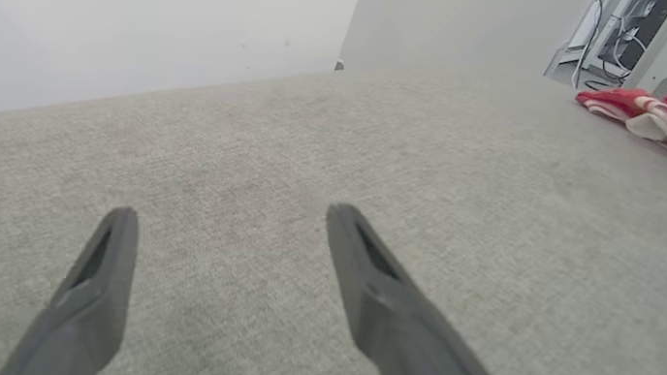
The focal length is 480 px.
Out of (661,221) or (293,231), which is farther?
(661,221)

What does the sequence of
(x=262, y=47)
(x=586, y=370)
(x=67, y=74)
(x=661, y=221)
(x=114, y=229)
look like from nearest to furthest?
(x=114, y=229), (x=586, y=370), (x=661, y=221), (x=67, y=74), (x=262, y=47)

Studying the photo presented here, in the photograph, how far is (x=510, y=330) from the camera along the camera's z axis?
171 millimetres

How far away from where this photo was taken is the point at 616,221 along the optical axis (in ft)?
0.848

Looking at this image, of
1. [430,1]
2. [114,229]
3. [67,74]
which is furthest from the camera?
[430,1]

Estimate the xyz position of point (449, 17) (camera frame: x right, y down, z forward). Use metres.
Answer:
(0.181, -0.274, 0.797)

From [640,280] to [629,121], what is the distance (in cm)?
22.7

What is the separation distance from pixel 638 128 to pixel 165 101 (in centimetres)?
34.8

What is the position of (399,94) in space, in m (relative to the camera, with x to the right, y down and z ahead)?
(0.043, -0.064, 0.337)

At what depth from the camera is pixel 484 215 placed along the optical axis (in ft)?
0.739

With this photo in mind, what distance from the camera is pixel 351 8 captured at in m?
0.590

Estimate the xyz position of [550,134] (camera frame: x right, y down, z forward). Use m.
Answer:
(0.137, -0.036, 0.340)

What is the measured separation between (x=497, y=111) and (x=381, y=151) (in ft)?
0.451

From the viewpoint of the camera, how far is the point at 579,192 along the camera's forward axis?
27.4cm

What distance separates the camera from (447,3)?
768mm

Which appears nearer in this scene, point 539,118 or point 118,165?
point 118,165

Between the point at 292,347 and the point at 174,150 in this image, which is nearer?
the point at 292,347

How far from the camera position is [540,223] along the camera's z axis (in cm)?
23.4

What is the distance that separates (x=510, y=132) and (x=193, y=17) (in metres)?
0.289

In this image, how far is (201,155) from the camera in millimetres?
203

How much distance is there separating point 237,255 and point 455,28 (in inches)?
30.26

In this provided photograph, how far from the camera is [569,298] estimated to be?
0.638 ft

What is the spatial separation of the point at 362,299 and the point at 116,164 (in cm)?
13.7
